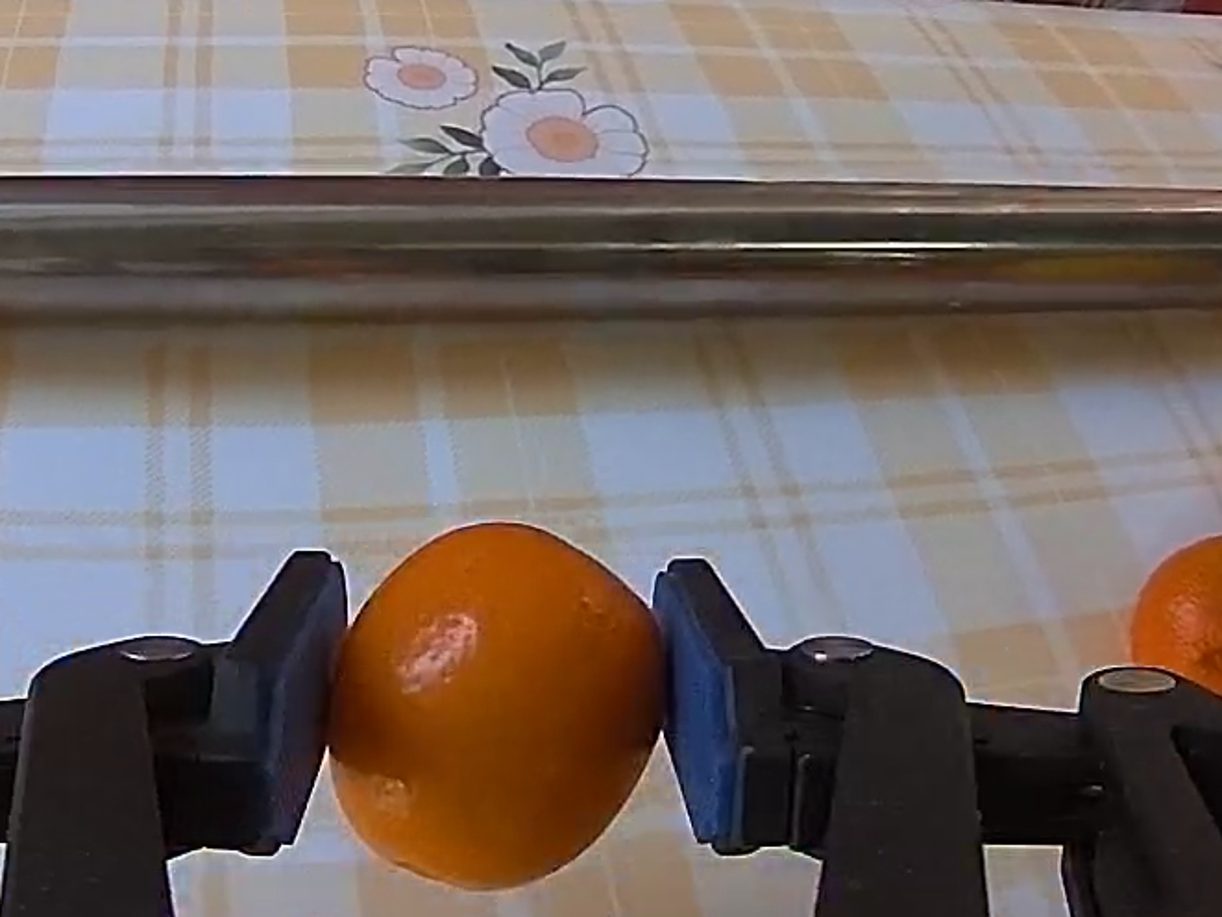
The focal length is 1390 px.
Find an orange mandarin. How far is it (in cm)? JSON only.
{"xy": [494, 703], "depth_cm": 12.2}
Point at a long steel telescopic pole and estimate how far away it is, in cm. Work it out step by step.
Pixel: (703, 250)
Opposite edges: (493, 180), (493, 315)
Apparent size = 315 - 180 = 135 px
Physical size ≈ 2.5 cm
Distance = focal length · physical size / apparent size = 1390 · 2.5 / 135 = 25.7 cm
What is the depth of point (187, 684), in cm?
10.4
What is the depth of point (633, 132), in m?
0.324
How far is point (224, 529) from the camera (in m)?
0.224
